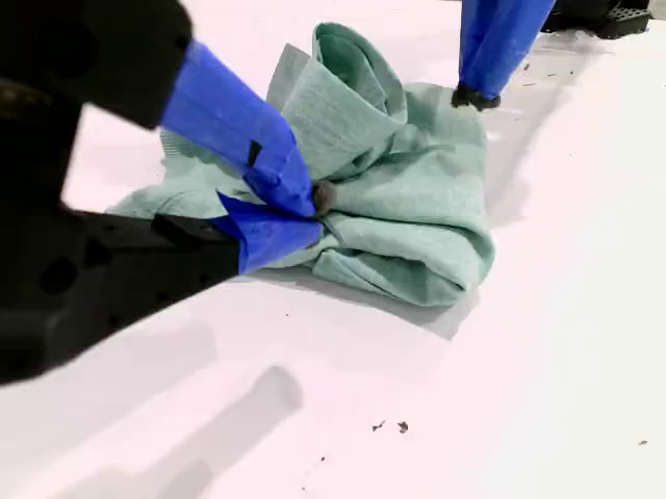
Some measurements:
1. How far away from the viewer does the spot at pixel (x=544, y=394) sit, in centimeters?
Approximately 10.4 centimeters.
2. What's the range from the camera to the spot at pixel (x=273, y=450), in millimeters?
Depth: 100 millimeters.
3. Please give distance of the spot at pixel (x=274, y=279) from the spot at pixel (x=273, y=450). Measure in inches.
The distance is about 2.3 inches.
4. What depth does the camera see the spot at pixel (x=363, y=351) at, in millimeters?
Close to 117 millimeters.
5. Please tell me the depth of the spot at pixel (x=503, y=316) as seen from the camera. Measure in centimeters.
12.1 centimeters, roughly.
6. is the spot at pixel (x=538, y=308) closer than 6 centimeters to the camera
no
